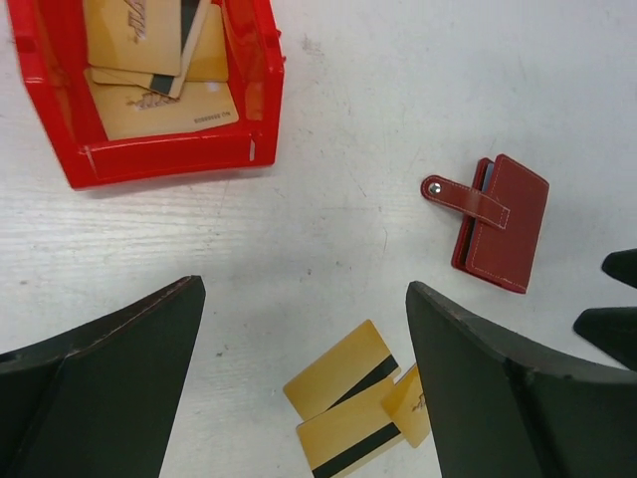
Prompt: Looking at this photo, what's the depth of the point at (572, 426)? In metres, please. Digits only.
Response: 0.054

Prompt: depth check: the point at (39, 412) beyond the point at (227, 398)?
Response: No

Prompt: How far is the point at (572, 426) away from the point at (329, 449)? In metres, please. Digits only.
Response: 0.271

Prompt: Out of the point at (600, 374) and the point at (331, 66), which one is the farther away?
Response: point at (331, 66)

Prompt: Distance from camera to the point at (23, 58): does it exceed 0.4 meters?
Response: No

Prompt: Could you estimate how far the point at (329, 449) is from the camera? In metres, please. Digits only.
Response: 0.291

Prompt: Determine the distance from the point at (600, 374) to the point at (23, 58). In metres, please. Digits only.
Response: 0.229

Prompt: Based on this photo, what's the distance between the point at (331, 66) and the point at (227, 398)? In metres, please. Digits only.
Response: 0.258

